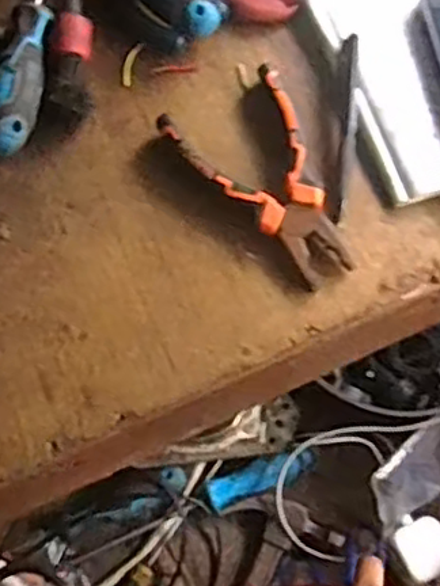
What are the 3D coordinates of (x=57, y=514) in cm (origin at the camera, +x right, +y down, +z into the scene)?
(-14.3, 19.4, 71.5)

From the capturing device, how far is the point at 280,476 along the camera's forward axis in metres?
0.713

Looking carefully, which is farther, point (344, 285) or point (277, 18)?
point (277, 18)

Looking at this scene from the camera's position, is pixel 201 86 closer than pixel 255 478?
Yes

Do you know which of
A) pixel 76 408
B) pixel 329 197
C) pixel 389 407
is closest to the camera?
pixel 76 408

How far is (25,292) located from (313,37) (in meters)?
0.260

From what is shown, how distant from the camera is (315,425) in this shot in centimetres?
72.6

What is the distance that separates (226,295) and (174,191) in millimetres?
78

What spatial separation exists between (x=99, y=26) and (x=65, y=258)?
17.2 cm

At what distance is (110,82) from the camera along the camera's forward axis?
1.741ft

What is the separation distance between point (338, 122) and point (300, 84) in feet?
0.139

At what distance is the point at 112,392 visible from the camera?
0.456 meters

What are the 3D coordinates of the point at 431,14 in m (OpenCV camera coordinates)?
(0.145, -0.191, 0.534)

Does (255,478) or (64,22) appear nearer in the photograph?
(64,22)

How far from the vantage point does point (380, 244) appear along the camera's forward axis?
0.493 m

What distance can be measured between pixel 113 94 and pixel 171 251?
12.3 centimetres

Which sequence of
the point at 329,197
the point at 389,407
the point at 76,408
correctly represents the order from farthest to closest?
1. the point at 389,407
2. the point at 329,197
3. the point at 76,408

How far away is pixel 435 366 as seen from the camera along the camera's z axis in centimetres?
72.3

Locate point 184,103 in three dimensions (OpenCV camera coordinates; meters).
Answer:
(-0.024, -0.128, 0.529)

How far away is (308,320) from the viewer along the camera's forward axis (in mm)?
472

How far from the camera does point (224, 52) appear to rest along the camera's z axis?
541 millimetres

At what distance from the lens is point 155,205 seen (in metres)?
0.501
